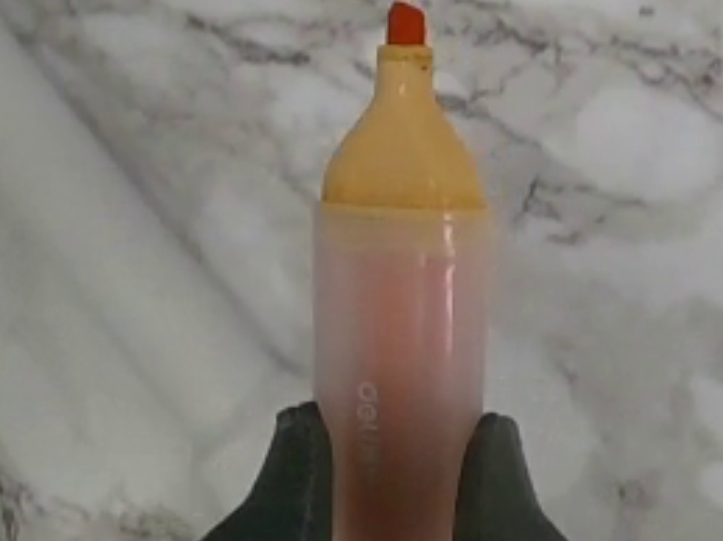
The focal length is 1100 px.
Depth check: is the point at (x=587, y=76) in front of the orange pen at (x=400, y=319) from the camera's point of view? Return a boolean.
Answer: False
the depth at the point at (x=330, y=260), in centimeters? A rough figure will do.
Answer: 14
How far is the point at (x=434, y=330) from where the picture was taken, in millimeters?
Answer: 140
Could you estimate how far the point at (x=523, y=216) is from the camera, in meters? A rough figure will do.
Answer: 0.26
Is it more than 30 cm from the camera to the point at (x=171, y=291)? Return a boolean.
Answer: False
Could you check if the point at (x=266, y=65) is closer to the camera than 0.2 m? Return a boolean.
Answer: False
